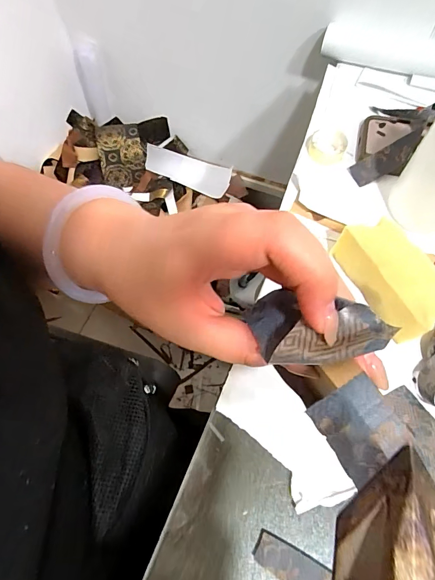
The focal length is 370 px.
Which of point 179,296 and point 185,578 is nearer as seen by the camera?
point 179,296

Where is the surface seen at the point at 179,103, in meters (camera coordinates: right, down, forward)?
(-0.074, -0.364, 0.706)

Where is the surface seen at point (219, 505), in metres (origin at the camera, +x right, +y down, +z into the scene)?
(0.001, 0.167, 0.294)

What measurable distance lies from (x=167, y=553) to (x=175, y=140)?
74.6cm

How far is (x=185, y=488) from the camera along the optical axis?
0.300 m

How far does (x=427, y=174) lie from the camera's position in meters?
0.338

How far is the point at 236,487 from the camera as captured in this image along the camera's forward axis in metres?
0.298

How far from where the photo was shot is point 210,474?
0.303m

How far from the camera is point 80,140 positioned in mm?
796

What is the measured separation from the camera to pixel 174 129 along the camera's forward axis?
2.572 ft

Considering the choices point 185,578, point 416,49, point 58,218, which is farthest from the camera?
point 416,49

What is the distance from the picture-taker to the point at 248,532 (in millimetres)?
285

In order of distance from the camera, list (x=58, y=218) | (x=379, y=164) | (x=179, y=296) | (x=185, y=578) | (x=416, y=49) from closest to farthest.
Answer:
(x=179, y=296)
(x=58, y=218)
(x=185, y=578)
(x=379, y=164)
(x=416, y=49)

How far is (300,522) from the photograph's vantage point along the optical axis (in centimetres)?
28.3

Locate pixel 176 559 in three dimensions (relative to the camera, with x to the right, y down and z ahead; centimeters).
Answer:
(-3.0, 19.9, 28.3)

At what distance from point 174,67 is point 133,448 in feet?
1.910

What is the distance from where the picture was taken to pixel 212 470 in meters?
0.304

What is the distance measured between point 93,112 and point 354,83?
598 mm

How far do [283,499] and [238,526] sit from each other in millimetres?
39

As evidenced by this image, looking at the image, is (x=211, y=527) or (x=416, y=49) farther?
(x=416, y=49)

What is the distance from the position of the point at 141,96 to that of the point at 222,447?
678mm

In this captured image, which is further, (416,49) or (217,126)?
(217,126)

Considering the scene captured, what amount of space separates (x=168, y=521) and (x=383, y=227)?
304mm
